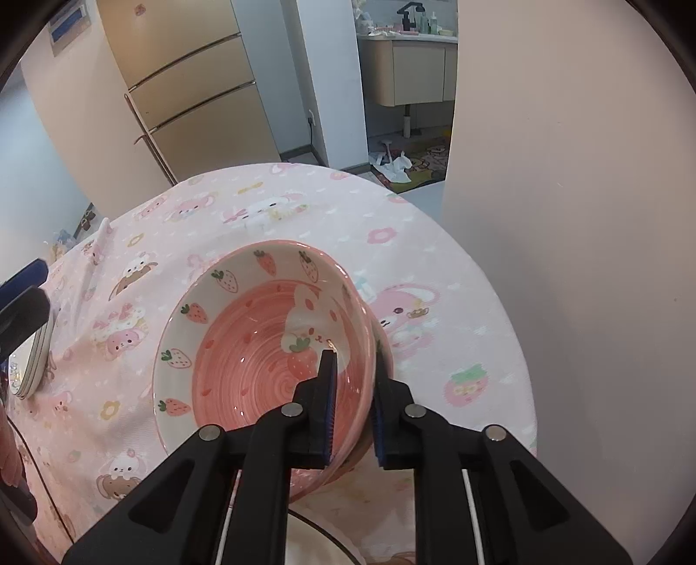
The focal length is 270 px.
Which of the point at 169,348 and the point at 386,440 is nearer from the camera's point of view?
the point at 386,440

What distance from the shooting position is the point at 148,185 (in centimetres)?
124.1

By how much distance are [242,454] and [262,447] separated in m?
0.010

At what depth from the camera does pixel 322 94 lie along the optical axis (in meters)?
1.023

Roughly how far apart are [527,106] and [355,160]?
1.354 metres

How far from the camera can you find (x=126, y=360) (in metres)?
0.197

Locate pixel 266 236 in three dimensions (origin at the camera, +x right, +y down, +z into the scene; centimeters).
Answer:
(-8.1, -5.4, 25.8)

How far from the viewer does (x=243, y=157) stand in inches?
43.06

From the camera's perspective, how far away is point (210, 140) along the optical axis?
0.953 metres

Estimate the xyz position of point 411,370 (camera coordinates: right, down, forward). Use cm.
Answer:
(4.4, 5.5, 17.3)

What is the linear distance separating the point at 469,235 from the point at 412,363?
31.1 centimetres

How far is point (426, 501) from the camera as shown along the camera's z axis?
0.145 feet

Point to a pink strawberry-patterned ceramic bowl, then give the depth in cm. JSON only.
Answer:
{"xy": [261, 348], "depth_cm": 14.9}

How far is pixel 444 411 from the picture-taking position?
0.506 feet

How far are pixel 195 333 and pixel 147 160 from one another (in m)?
1.626

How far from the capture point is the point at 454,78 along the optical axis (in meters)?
1.065

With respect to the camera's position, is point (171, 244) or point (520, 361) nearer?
point (520, 361)

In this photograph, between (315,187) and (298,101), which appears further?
(298,101)
